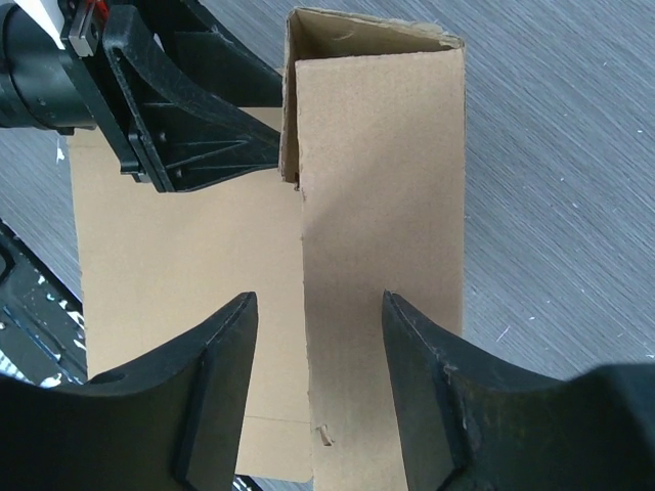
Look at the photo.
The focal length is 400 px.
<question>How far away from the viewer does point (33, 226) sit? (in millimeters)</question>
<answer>402 millimeters.</answer>
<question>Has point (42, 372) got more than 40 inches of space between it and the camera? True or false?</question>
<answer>False.</answer>
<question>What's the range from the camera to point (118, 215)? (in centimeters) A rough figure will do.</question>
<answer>38 centimeters.</answer>
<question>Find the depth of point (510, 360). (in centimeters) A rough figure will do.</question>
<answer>32 centimeters.</answer>
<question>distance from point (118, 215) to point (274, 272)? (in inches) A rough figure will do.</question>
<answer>6 inches.</answer>
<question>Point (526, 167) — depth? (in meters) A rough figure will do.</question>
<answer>0.30 meters.</answer>
